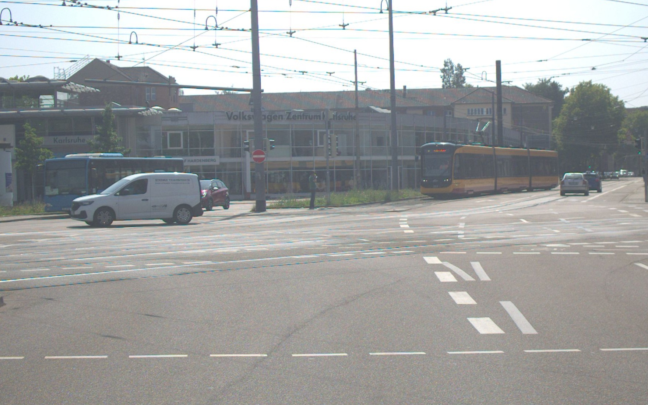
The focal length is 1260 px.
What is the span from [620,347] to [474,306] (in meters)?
3.69

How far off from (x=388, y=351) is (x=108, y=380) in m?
2.84

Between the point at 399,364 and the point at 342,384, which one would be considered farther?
the point at 399,364

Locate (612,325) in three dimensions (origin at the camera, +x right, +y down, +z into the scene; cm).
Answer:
(307, 130, 1339)

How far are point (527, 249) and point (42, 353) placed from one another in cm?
1488

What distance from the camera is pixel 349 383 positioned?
31.5ft

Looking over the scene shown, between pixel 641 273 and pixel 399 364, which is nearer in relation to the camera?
pixel 399 364

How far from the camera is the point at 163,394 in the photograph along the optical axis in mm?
9156

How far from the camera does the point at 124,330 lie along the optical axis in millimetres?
13104

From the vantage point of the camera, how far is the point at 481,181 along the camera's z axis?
78401mm

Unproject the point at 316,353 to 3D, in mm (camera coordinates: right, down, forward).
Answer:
(-63, 1344, 11309)

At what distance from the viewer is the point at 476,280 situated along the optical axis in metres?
18.7

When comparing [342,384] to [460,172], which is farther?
[460,172]

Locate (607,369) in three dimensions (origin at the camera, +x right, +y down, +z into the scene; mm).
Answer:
(2317, 1353, 10307)

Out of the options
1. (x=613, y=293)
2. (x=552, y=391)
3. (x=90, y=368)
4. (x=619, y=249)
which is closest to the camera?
(x=552, y=391)

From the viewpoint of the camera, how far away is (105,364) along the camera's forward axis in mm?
10384

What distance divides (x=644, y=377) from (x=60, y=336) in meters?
5.71

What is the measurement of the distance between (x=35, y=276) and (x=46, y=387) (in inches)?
424

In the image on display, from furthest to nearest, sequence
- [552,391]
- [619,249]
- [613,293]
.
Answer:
[619,249] > [613,293] > [552,391]

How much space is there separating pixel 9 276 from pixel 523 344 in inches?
412

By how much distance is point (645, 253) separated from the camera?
76.3 feet

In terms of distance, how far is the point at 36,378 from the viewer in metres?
9.81

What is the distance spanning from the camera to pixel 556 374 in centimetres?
1010
